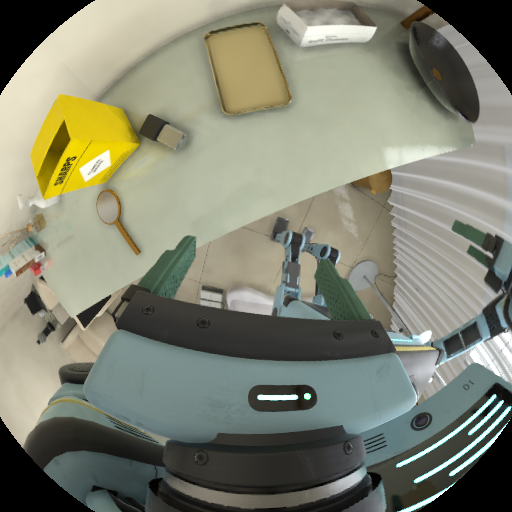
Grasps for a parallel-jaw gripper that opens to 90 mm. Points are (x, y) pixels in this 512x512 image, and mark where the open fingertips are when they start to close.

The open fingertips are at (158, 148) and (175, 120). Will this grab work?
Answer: Yes

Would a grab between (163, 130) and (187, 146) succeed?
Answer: No

